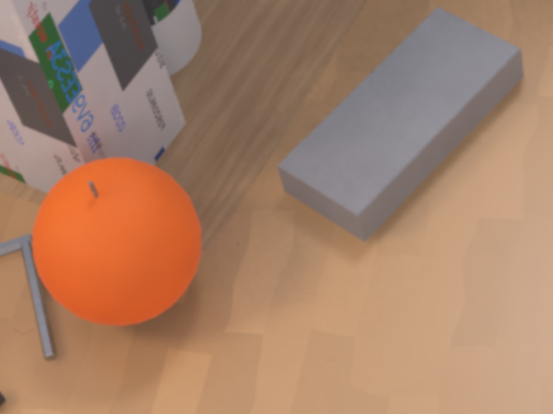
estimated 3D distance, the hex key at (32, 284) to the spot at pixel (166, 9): 15.8cm
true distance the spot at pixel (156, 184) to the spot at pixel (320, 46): 16.0cm
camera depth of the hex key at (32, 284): 77.9cm
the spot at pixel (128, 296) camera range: 71.6cm
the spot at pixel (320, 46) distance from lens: 84.4cm
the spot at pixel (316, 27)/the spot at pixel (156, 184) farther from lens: The spot at pixel (316, 27)
